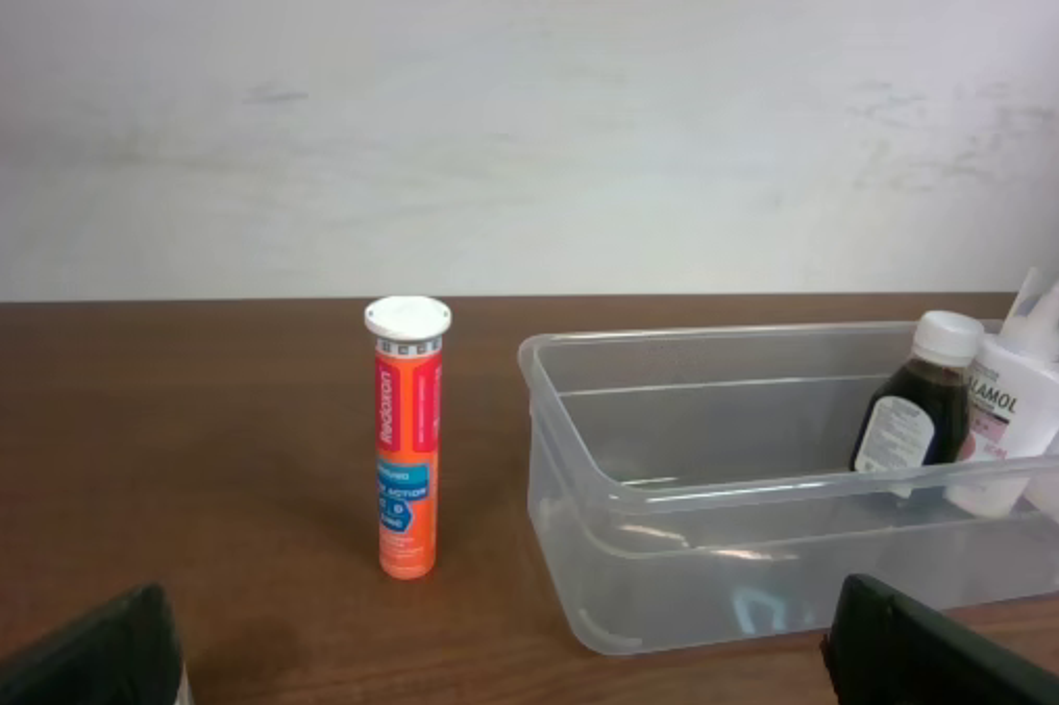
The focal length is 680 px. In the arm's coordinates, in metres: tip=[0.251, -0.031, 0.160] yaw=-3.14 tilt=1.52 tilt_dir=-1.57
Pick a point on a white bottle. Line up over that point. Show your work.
White bottle: at (1024, 386)
Where the gripper would land: below the picture
Offset right in the picture ≈ 0.283 m
Offset up in the picture ≈ 0.250 m
Picture right, in the arm's axes = (cos(yaw), sin(yaw)) = (cos(-3.14), sin(-3.14)) = (-1.000, -0.002)
Picture up, in the arm's axes = (-sin(yaw), cos(yaw)) = (0.002, -1.000)
Move = offset right × picture right + offset up × picture up = 0.283 × (-1.000, -0.002) + 0.250 × (0.002, -1.000) = (-0.282, -0.251) m
Target = tip + move = (0.251, -0.031) + (-0.282, -0.251) = (-0.031, -0.282) m
Distance to move = √((-0.282)² + (-0.251)²) = 0.378 m
Lined up to begin with (within 0.02 m)? 0.378 ≥ 0.02, so no
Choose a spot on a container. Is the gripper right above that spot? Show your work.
Container: at (709, 520)
Where the gripper would land: below the picture
Offset right in the picture ≈ 0.083 m
Offset up in the picture ≈ 0.133 m
Picture right, in the arm's axes = (cos(yaw), sin(yaw)) = (cos(-3.14), sin(-3.14)) = (-1.000, -0.002)
Picture up, in the arm's axes = (-sin(yaw), cos(yaw)) = (0.002, -1.000)
Move = offset right × picture right + offset up × picture up = 0.083 × (-1.000, -0.002) + 0.133 × (0.002, -1.000) = (-0.083, -0.133) m
Target = tip + move = (0.251, -0.031) + (-0.083, -0.133) = (0.168, -0.164) m
Distance to move = √((-0.083)² + (-0.133)²) = 0.157 m
Lined up (within 0.02 m)? 0.157 ≥ 0.02, so no
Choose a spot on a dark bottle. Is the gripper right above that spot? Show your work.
Dark bottle: at (914, 428)
Where the gripper would land: below the picture
Offset right in the picture ≈ 0.229 m
Offset up in the picture ≈ 0.244 m
Picture right, in the arm's axes = (cos(yaw), sin(yaw)) = (cos(-3.14), sin(-3.14)) = (-1.000, -0.002)
Picture up, in the arm's axes = (-sin(yaw), cos(yaw)) = (0.002, -1.000)
Move = offset right × picture right + offset up × picture up = 0.229 × (-1.000, -0.002) + 0.244 × (0.002, -1.000) = (-0.229, -0.244) m
Target = tip + move = (0.251, -0.031) + (-0.229, -0.244) = (0.022, -0.275) m
Distance to move = √((-0.229)² + (-0.244)²) = 0.335 m
Lined up (within 0.02 m)? 0.335 ≥ 0.02, so no
